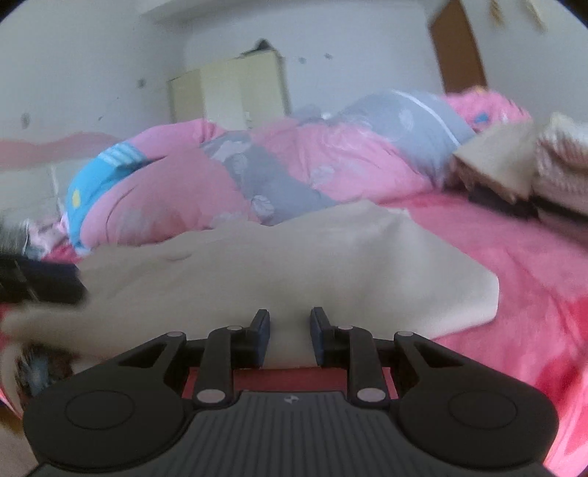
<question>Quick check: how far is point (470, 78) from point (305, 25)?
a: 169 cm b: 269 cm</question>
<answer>a</answer>
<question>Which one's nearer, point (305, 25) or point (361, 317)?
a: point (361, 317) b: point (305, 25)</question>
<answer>a</answer>
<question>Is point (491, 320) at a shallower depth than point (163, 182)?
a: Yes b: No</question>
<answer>a</answer>
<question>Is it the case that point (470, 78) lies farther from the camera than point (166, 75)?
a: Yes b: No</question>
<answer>b</answer>
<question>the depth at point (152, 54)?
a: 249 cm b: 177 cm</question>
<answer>b</answer>
